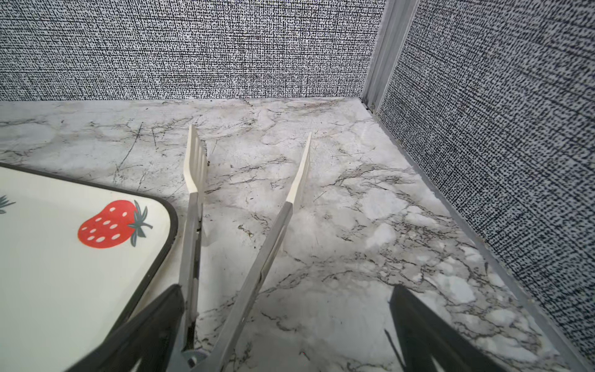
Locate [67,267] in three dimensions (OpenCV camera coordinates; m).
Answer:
(-0.182, 0.069, 0.171)

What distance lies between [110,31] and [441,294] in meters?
0.56

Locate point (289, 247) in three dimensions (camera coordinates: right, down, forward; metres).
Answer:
(0.001, 0.061, 0.199)

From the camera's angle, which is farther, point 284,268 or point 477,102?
point 477,102

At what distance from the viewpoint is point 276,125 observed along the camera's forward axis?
34.4 centimetres

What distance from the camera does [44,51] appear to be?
34.7 cm

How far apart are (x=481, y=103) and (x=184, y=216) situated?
37.4cm

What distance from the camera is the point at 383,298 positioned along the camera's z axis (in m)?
0.17

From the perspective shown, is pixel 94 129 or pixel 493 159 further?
pixel 94 129

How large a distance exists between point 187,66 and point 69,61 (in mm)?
193

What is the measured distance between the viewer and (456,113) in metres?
0.29

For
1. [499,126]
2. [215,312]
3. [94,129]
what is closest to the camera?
[215,312]

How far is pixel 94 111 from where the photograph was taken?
0.34 m

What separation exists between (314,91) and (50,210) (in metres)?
0.43

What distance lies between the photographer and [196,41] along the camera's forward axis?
1.214 ft

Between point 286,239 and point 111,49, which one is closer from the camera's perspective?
point 286,239

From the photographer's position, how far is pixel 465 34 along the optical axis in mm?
271

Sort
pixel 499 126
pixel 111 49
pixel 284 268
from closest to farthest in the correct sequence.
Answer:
1. pixel 284 268
2. pixel 499 126
3. pixel 111 49

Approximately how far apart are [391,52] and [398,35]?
0.087ft

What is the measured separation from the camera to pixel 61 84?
1.237 feet

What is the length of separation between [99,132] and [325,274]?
360mm

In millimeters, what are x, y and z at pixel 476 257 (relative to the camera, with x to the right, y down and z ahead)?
(184, 72, 203)

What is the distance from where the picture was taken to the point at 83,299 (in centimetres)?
15.6
